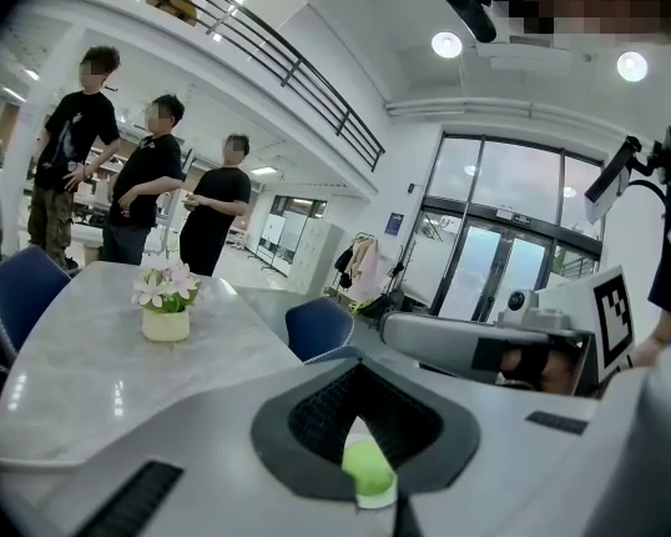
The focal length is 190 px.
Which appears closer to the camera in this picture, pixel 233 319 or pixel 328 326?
pixel 233 319

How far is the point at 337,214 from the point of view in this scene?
447.3 centimetres

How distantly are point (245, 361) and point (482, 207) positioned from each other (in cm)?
392.5

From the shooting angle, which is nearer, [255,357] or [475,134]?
[255,357]

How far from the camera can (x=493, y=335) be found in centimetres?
7.9

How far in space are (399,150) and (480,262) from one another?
2.960 meters

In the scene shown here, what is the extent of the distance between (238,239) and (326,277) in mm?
3654

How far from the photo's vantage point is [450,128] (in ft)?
9.959

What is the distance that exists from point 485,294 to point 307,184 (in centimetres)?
493.7

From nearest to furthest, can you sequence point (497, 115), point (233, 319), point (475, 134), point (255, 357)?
point (255, 357) → point (233, 319) → point (497, 115) → point (475, 134)

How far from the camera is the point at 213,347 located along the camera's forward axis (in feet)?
1.447

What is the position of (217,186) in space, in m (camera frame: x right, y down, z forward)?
(-0.899, -0.610, 1.265)

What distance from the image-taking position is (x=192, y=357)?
0.373 m

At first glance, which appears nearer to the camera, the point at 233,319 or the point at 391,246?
the point at 233,319

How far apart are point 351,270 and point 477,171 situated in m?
3.154

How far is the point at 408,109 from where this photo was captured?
3263mm

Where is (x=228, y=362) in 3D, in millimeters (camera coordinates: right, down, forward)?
(-267, 230, 414)

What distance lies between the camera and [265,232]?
18.910 feet

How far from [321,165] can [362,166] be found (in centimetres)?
89.6

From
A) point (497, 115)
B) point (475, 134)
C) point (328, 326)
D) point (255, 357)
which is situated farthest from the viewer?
point (475, 134)

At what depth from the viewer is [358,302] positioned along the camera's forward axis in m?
3.461

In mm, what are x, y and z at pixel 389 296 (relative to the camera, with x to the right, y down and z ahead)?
(933, 490, 3151)

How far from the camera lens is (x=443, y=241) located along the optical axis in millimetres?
3110
